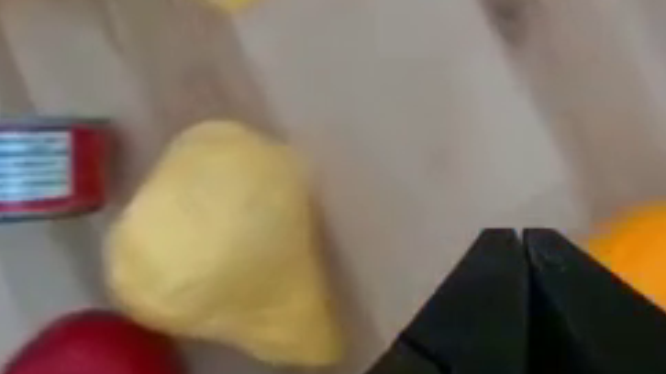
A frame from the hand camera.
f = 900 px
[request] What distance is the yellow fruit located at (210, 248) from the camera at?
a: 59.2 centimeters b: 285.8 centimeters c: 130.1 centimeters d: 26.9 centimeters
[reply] d
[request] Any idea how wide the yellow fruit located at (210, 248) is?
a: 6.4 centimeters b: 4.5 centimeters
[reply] a
